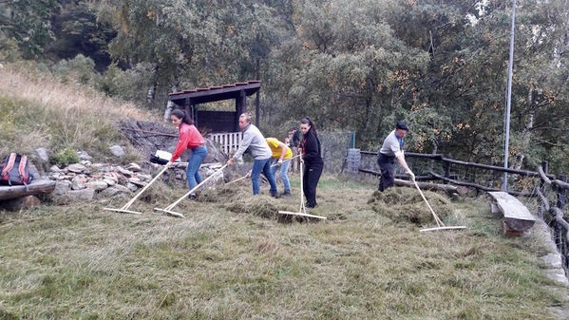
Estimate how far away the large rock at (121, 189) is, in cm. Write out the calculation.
Edge pixels: (114, 184), (131, 193)
Actual span ≈ 28.5 cm
Span in pixels = sqrt((131 - 114)^2 + (193 - 184)^2) = 19 px
Focal length ≈ 410 px
Distance = focal length * actual span / span in pixels = 410 * 28.5 / 19 = 615.0 cm
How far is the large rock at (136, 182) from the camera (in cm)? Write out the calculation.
Edge pixels: (128, 178), (145, 185)
Actual span ≈ 29.4 cm
Span in pixels = sqrt((145 - 128)^2 + (185 - 178)^2) = 18 px
Distance = focal length * actual span / span in pixels = 410 * 29.4 / 18 = 669.7 cm
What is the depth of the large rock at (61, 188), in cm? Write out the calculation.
Edge pixels: (53, 189), (70, 189)
Actual span ≈ 24.2 cm
Span in pixels = 70 - 53 = 17 px
Distance = focal length * actual span / span in pixels = 410 * 24.2 / 17 = 583.6 cm
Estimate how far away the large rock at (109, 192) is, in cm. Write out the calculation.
Edge pixels: (100, 195), (121, 189)
Actual span ≈ 32.5 cm
Span in pixels = sqrt((121 - 100)^2 + (195 - 189)^2) = 22 px
Distance = focal length * actual span / span in pixels = 410 * 32.5 / 22 = 605.7 cm
